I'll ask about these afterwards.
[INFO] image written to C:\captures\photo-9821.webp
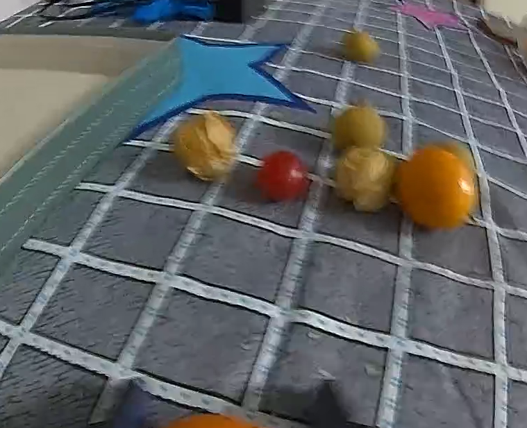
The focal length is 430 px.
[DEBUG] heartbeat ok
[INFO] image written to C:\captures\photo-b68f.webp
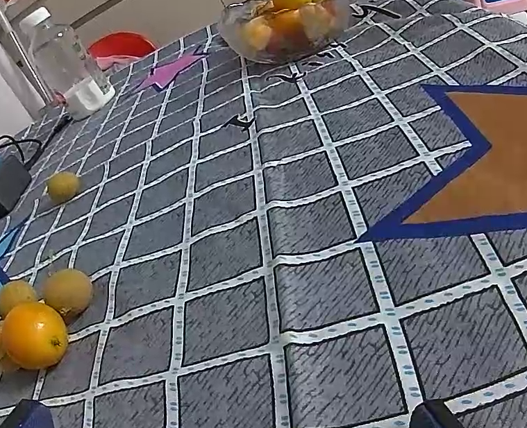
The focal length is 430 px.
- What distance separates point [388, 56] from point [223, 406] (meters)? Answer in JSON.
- {"result_m": 0.260}
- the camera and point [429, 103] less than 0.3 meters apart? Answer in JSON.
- {"result": true}
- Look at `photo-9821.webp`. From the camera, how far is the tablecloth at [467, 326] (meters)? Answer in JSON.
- {"result_m": 0.145}
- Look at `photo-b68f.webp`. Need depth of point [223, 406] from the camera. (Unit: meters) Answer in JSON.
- {"result_m": 0.138}
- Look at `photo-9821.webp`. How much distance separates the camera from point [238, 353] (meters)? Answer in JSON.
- {"result_m": 0.132}
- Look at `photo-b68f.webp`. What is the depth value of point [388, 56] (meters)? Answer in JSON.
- {"result_m": 0.290}
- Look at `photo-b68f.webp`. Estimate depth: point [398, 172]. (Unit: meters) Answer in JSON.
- {"result_m": 0.195}
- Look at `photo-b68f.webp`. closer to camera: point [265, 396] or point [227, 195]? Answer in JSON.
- {"result": "point [265, 396]"}
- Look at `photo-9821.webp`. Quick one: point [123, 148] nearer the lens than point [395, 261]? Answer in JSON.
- {"result": false}
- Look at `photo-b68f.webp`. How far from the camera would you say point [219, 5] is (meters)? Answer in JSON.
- {"result_m": 1.467}
